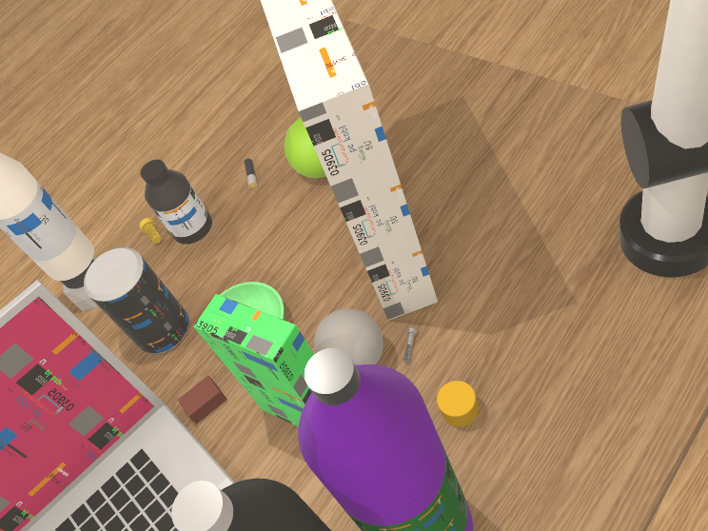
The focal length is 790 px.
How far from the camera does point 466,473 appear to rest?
0.73m

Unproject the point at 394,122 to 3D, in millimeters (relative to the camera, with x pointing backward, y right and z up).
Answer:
(-1005, 51, 182)

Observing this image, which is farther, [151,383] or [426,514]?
[151,383]

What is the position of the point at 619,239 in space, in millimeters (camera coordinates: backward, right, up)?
(-826, 277, 27)

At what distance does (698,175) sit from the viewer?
69.2 cm

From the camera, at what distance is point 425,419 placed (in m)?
0.52

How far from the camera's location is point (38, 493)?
0.78 m

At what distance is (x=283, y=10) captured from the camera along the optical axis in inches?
26.25

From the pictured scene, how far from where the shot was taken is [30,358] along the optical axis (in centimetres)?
70.8

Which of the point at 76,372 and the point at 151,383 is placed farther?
the point at 151,383

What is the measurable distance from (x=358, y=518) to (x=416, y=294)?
0.984 ft

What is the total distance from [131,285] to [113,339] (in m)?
0.15

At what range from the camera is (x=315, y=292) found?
2.907 ft

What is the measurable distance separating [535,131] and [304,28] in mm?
389

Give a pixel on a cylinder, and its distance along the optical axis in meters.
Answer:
[458,403], 0.740 meters

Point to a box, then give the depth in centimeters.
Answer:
[260,355], 64.8 centimeters

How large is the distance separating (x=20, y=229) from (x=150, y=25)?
1850 mm

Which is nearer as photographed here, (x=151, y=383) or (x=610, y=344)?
(x=610, y=344)

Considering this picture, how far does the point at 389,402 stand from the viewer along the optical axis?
1.616 feet

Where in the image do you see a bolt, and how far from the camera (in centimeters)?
[150,229], 98.6 centimeters
